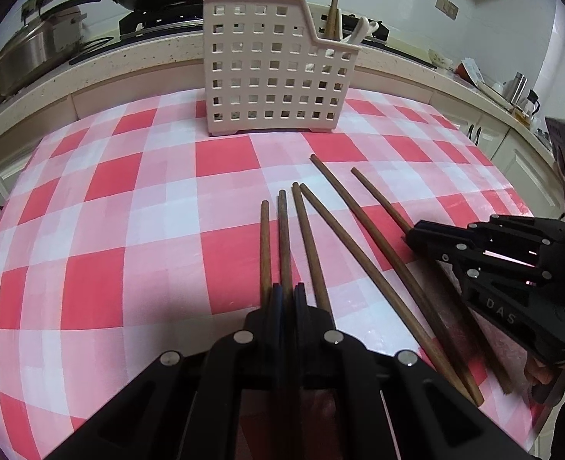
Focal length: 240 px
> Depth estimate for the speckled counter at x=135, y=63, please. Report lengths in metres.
0.222 metres
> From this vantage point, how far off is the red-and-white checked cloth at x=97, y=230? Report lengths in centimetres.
14.4 centimetres
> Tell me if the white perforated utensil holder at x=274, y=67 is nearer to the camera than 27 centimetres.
Yes
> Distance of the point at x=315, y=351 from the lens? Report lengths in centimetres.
7.5 centimetres
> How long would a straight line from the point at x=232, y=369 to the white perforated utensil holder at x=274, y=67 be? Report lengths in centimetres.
22.2 centimetres
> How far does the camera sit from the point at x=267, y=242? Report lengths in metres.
0.156 metres
